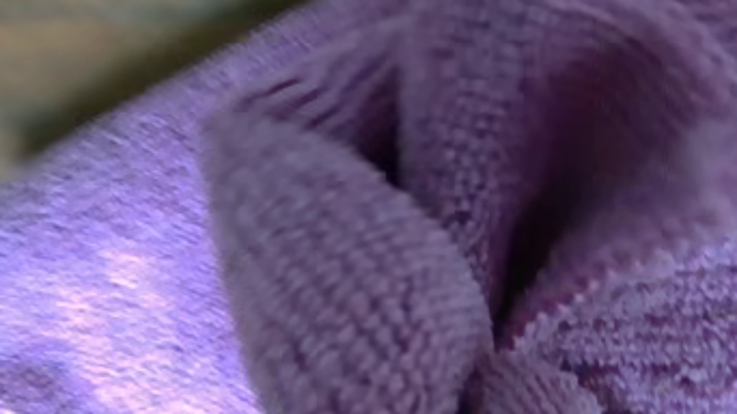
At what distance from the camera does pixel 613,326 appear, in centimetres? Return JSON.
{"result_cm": 11.0}

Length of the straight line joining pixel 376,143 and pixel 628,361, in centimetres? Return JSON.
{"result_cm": 5.4}

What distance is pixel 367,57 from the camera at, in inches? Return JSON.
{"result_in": 4.6}

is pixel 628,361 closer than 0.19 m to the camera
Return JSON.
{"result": true}

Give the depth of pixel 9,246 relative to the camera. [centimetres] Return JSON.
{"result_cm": 13.6}

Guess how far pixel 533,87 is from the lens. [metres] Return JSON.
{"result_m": 0.101}

